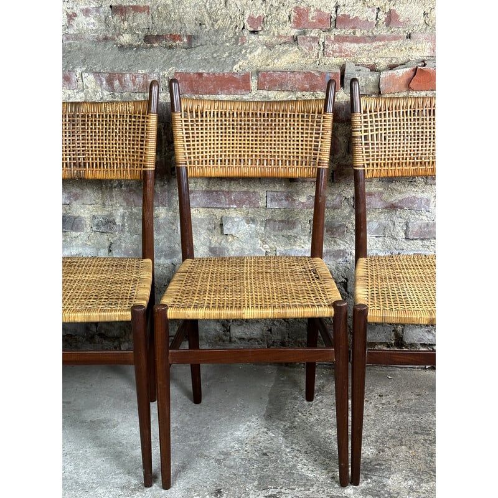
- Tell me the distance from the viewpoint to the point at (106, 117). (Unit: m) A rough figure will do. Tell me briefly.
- That's 2.3 metres.
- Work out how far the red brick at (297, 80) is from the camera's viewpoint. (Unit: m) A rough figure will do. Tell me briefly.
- Roughly 2.4 metres from the viewpoint.
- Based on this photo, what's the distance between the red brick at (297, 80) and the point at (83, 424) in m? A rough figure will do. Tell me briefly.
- I'd say 1.1 metres.
